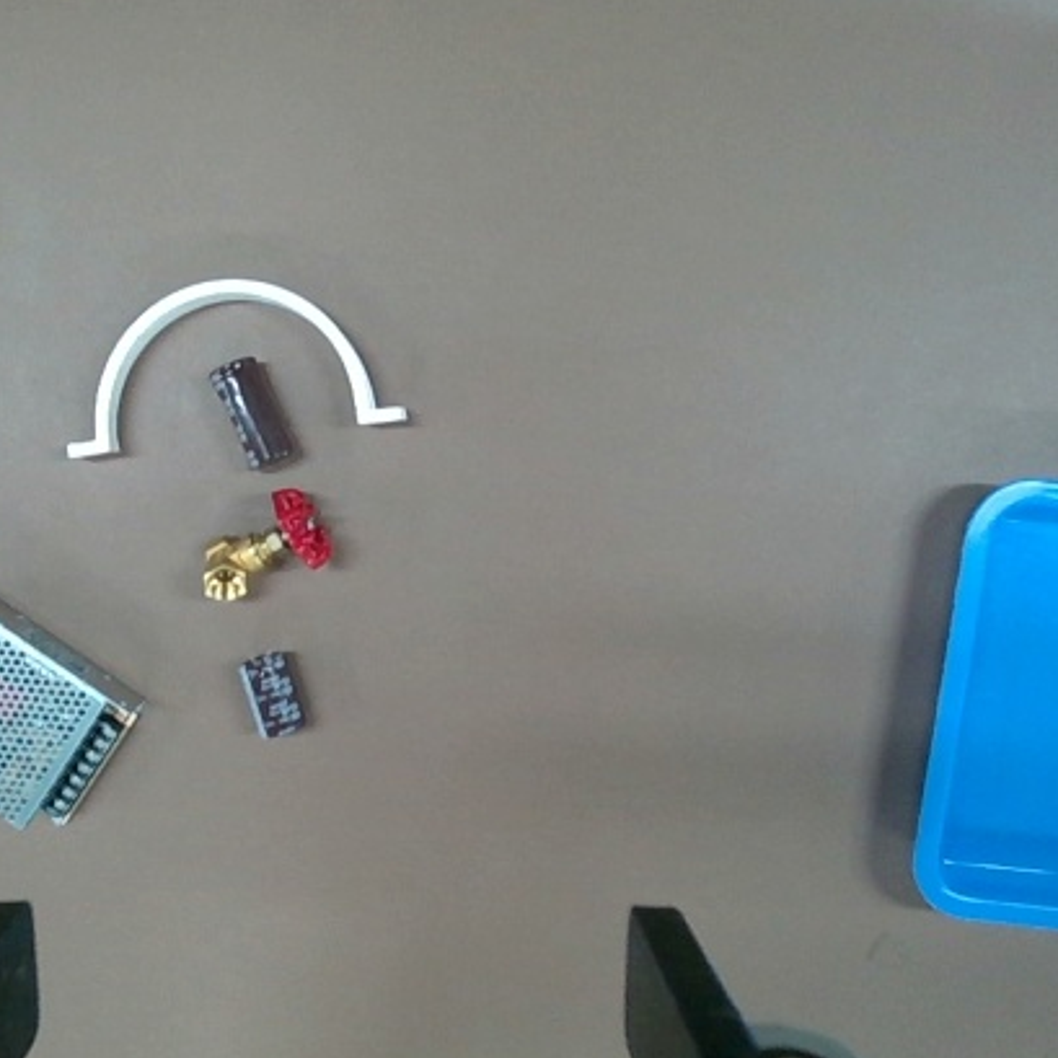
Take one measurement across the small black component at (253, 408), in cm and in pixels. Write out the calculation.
Actual span ≈ 6.2 cm
Edges: (233, 363), (278, 462)
Span in the image = sqrt((278 - 233)^2 + (462 - 363)^2) = 109 px
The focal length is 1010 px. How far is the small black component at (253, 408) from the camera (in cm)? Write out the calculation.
Distance = focal length * actual span / span in the image = 1010 * 6.2 / 109 = 57.4 cm
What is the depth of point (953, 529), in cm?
60.4
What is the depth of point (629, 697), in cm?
61.9
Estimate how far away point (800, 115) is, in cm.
58.2
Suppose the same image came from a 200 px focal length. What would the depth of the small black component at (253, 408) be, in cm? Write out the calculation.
Distance = focal length * actual span / span in the image = 200 * 6.2 / 109 = 11.4 cm
